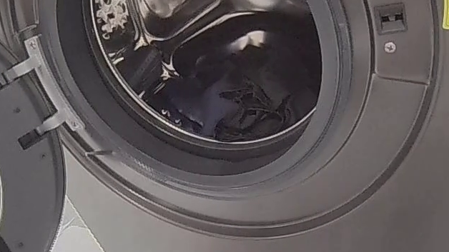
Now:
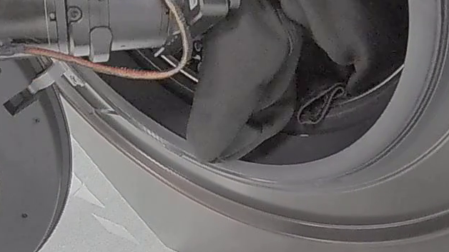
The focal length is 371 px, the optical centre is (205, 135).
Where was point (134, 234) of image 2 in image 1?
out of view
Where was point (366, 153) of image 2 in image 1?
[306, 147]
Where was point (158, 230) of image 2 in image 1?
out of view
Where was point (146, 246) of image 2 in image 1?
out of view
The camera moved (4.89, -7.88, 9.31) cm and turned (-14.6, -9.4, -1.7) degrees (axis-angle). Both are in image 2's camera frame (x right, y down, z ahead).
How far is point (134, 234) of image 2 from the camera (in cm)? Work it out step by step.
Match in image 1: out of view, so can't triangulate
Depth by eye ≈ 76.8 cm
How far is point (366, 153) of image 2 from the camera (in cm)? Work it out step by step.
Match in image 1: (306, 147)
Lens distortion: too large to triangulate
Depth by eye ≈ 21.7 cm
